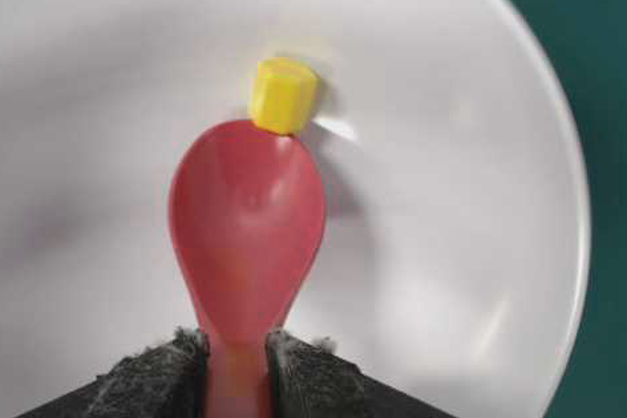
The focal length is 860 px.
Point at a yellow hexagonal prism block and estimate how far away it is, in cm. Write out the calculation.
Pixel: (284, 94)
Endpoints: (272, 133), (296, 60)
Apparent size = √((296 - 272)² + (133 - 60)²) = 77 px
Physical size ≈ 2.0 cm
Distance from the camera = focal length · physical size / apparent size = 860 · 2.0 / 77 = 22.3 cm
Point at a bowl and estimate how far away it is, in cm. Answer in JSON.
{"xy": [5, 193], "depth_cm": 21.4}
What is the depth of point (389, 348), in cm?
22.5
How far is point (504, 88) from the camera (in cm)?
19.4
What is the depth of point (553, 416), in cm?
24.7
